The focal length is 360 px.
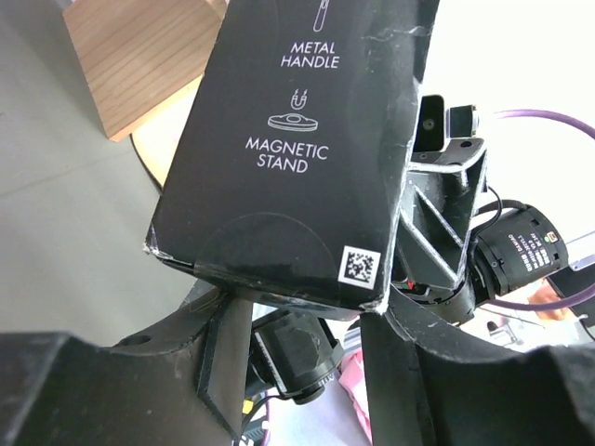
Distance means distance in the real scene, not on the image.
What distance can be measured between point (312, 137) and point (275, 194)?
18 millimetres

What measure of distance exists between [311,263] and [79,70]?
1.661ft

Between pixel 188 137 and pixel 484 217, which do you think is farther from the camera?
pixel 484 217

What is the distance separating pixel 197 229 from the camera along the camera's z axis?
91 millimetres

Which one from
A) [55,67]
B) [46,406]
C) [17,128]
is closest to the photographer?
[46,406]

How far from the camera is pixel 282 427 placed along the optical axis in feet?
1.57

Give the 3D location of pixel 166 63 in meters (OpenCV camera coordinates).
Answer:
(-0.158, -0.187, 0.422)

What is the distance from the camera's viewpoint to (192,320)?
87mm

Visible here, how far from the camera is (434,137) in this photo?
26.6 cm

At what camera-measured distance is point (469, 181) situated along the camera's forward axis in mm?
208

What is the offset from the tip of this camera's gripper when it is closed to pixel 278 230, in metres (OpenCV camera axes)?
(-0.007, -0.017, -0.062)

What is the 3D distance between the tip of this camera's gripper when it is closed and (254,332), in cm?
21.6

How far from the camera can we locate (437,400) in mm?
57

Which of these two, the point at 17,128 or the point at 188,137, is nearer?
the point at 188,137

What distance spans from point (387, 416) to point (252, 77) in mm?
95

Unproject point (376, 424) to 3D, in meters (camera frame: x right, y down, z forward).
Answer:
(0.021, 0.056, 0.100)

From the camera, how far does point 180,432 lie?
0.07 m

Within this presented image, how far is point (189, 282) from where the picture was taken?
45.3 centimetres

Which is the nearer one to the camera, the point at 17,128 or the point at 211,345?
the point at 211,345

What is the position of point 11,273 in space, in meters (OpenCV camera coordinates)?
(-0.212, 0.036, 0.261)

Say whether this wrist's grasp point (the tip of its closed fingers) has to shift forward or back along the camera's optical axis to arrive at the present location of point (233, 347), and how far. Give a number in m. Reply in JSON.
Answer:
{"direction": "back", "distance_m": 0.046}

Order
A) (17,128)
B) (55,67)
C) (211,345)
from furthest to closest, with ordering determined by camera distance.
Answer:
(55,67), (17,128), (211,345)

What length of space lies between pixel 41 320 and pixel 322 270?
0.900 ft

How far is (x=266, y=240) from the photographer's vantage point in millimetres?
88

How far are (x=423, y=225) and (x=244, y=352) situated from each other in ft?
0.35

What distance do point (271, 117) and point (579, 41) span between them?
0.67 m

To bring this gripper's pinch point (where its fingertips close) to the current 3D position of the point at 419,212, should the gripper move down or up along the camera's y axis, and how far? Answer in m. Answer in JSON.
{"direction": "up", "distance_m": 0.024}
